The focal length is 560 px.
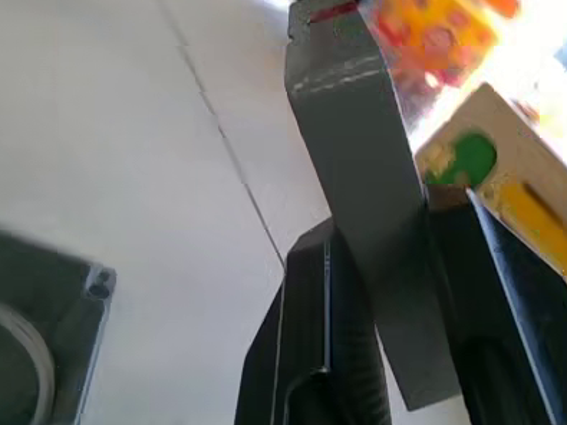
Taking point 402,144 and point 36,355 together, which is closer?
point 402,144

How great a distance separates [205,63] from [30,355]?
32.2 centimetres

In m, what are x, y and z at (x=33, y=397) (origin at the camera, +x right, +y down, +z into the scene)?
(-0.078, 0.058, 0.184)

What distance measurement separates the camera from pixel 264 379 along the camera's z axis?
68 mm

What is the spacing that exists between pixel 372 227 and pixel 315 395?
0.026m

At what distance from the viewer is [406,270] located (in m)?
0.083

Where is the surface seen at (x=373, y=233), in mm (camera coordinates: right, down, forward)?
(13, 3, 81)

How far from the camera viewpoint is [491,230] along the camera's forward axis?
0.071 meters

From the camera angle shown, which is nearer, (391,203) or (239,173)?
(391,203)

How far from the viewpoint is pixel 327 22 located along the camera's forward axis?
9.4cm

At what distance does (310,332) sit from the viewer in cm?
6.8

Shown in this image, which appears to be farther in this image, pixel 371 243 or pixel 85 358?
pixel 85 358

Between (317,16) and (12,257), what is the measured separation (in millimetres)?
154

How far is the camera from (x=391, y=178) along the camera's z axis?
7.8cm

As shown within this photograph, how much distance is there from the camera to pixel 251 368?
0.232 ft

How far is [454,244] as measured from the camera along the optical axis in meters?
0.069

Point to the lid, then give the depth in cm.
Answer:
(348, 106), 7.4 cm
